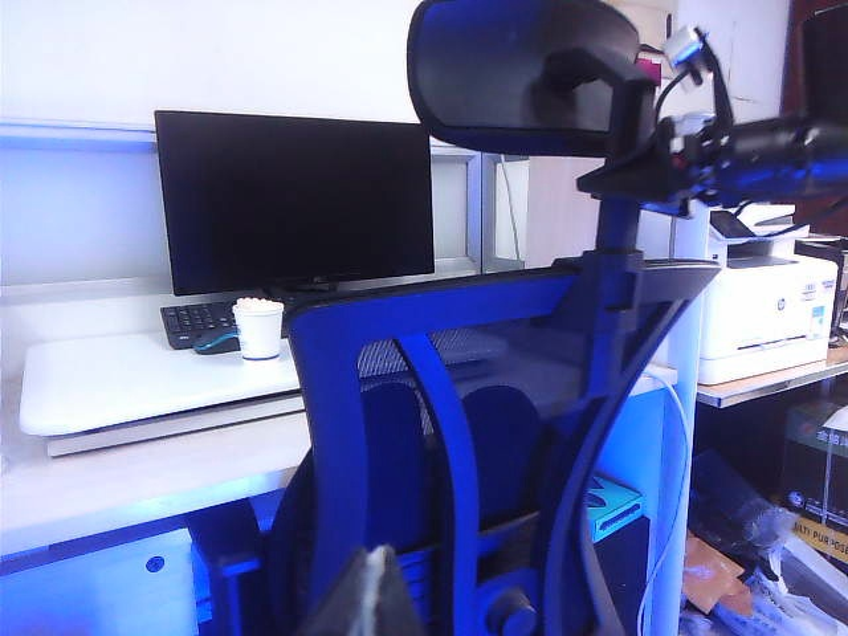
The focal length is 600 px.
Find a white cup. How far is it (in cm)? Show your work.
Pixel: (259, 329)
Edge pixels: (257, 298), (257, 359)
Span in the image = 359 - 298 = 61 px
True span ≈ 9.6 cm
Depth = focal length * true span / span in the image = 600 * 9.6 / 61 = 94.4 cm
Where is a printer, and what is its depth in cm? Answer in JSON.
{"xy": [769, 312], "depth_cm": 126.6}
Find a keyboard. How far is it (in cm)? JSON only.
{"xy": [199, 321], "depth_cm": 110.8}
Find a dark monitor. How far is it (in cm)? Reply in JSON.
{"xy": [290, 199], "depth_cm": 120.5}
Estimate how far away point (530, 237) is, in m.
1.229
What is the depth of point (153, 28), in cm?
112.9
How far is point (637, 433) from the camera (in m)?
1.172
